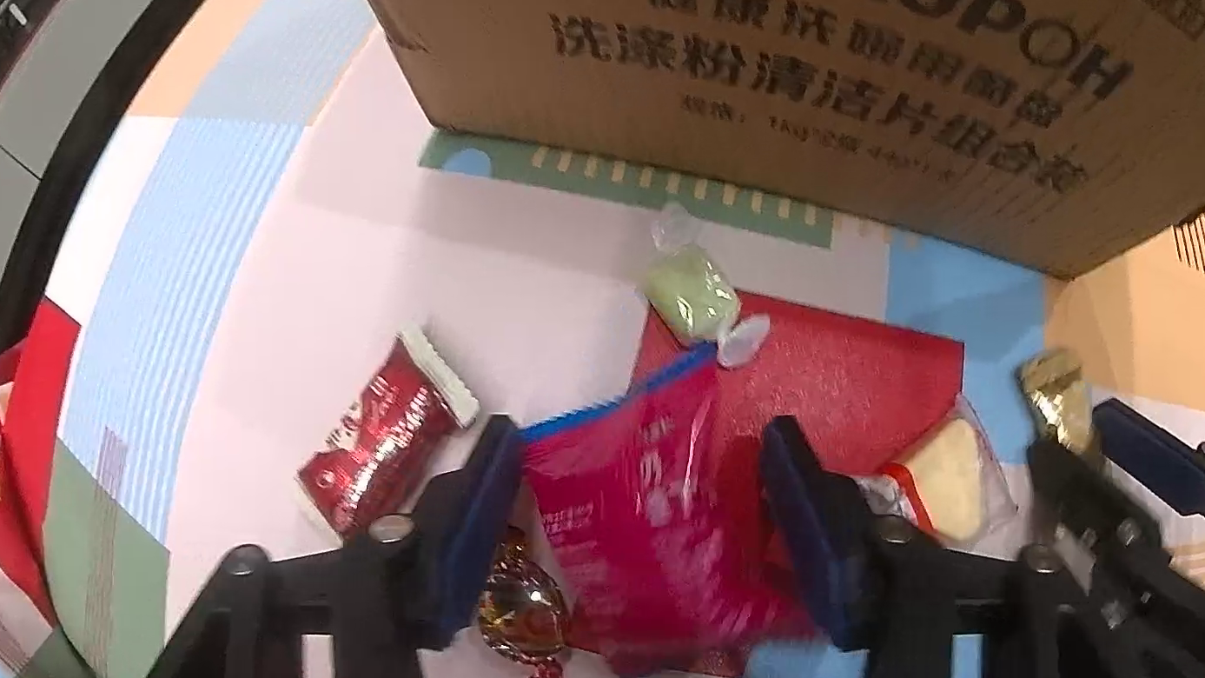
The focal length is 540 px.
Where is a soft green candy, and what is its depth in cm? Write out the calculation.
Position in the image: (683, 285)
Edge pixels: (664, 257), (720, 334)
Span in the image = sqrt((720 - 664)**2 + (334 - 257)**2) = 95 px
Physical span ~ 2.5 cm
Depth = focal length * physical span / span in the image = 540 * 2.5 / 95 = 14.2 cm
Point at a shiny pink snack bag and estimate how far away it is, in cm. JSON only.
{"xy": [658, 575], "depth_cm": 9.7}
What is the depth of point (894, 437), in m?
0.13
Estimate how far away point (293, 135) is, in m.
0.17
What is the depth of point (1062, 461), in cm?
11.4
